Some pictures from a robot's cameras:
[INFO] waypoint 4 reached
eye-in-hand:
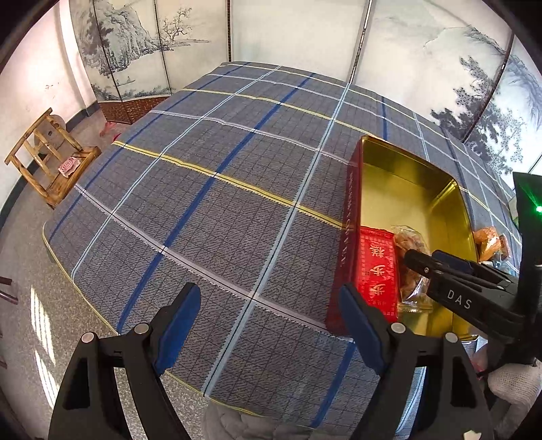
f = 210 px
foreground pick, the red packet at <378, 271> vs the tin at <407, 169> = the red packet
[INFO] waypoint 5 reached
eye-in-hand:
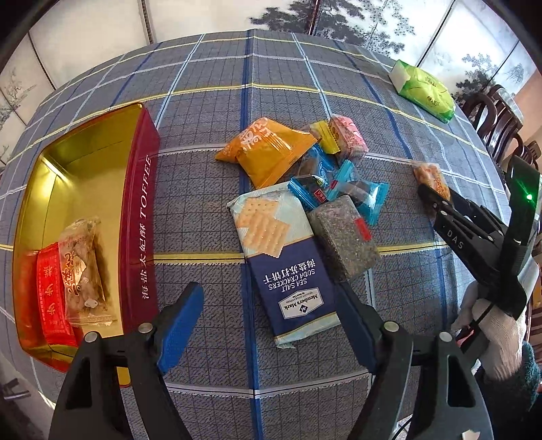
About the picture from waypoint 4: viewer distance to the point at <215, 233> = 8.2 in
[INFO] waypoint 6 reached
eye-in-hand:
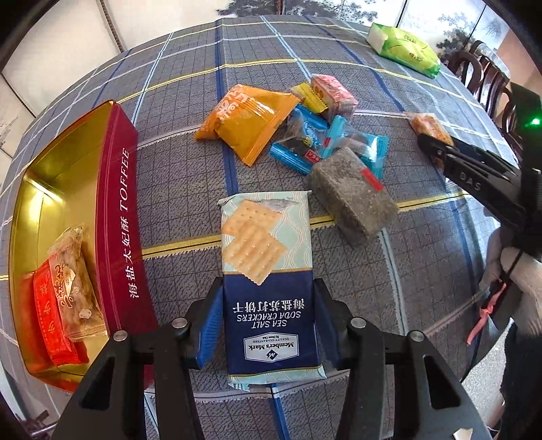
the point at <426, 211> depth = 5.8 in
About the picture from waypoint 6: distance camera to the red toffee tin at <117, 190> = 4.6 in
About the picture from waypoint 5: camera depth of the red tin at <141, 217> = 5.4 in
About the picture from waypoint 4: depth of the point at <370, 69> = 19.5 in
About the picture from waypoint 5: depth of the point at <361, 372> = 5.3 in
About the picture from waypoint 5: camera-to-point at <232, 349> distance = 5.4 in
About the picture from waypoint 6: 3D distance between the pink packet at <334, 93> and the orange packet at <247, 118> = 3.1 in
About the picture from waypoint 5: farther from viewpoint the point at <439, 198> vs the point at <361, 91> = the point at <361, 91>
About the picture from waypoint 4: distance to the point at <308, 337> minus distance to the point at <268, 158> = -3.9 in
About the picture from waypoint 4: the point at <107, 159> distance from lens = 10.3 in
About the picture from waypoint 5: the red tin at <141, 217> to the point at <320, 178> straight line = 5.7 in
